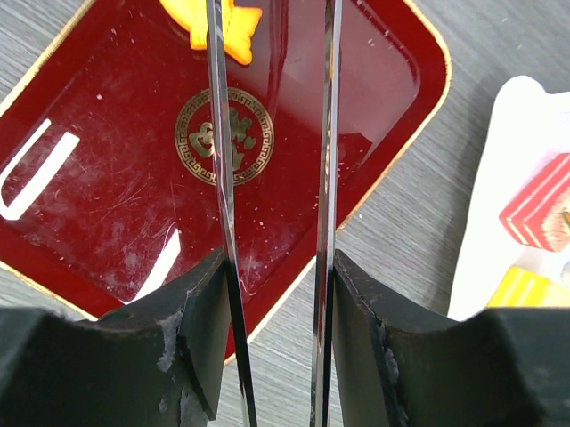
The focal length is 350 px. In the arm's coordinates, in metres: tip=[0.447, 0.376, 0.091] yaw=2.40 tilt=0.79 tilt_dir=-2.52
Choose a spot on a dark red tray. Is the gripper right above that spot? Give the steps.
Dark red tray: pixel (113, 217)
Going straight down, the gripper lands at: (261, 232)
Error right in the picture ~ -0.082 m
Error up in the picture ~ 0.011 m
Picture right, in the arm's axes = (cos(yaw), sin(yaw)) = (cos(2.40), sin(2.40)) = (-0.737, 0.675)
Picture up, in the arm's axes = (-sin(yaw), cos(yaw)) = (-0.675, -0.737)
Move = error right * picture right + error up * picture up = -0.082 * (-0.737, 0.675) + 0.011 * (-0.675, -0.737) = (0.053, -0.063) m
New position = tip + move = (0.447, 0.376) + (0.053, -0.063) = (0.500, 0.313) m
Distance to move = sqrt(0.053**2 + (-0.063)**2) = 0.082 m
Lined up (within 0.02 m)? 0.082 >= 0.02, so no
